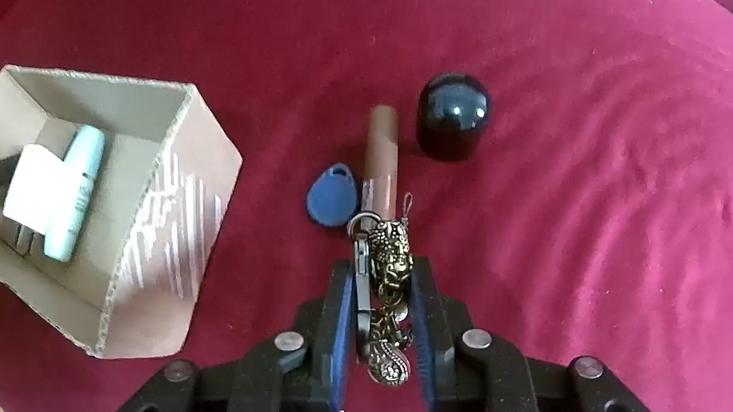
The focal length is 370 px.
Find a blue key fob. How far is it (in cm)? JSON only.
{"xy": [333, 194], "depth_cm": 19.3}
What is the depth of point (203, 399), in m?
0.061
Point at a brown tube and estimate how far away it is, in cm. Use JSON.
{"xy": [380, 187], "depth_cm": 18.3}
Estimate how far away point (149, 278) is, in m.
0.125
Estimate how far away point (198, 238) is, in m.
0.165
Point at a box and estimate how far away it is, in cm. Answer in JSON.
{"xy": [123, 298], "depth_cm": 10.8}
